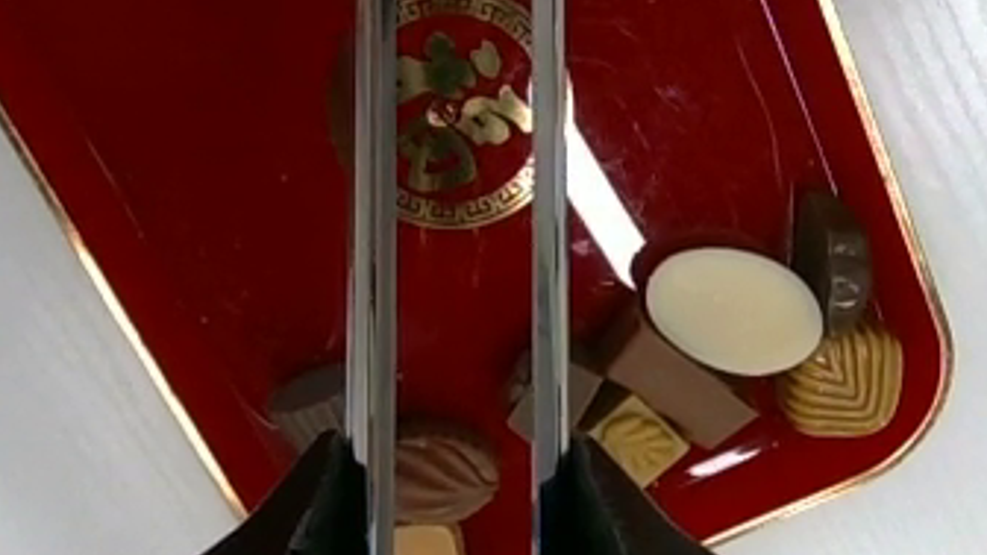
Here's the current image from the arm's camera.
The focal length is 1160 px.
end effector tip to the gold emblem at (x=462, y=30) distance = 5.3 inches
range to the chocolate at (x=826, y=236) from gripper tips = 5.4 inches
